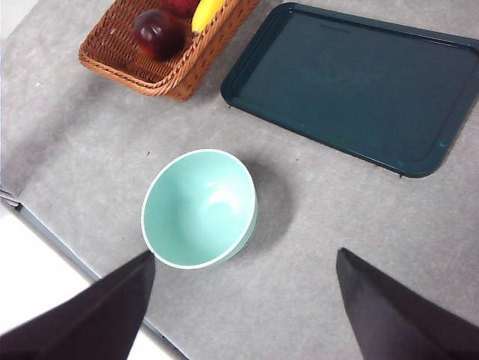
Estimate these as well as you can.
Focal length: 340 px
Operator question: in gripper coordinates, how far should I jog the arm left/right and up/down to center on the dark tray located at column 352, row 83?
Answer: Right by 118 millimeters / up by 35 millimeters.
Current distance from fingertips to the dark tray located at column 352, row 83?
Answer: Approximately 308 millimeters.
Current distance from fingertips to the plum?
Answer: Approximately 402 millimeters.
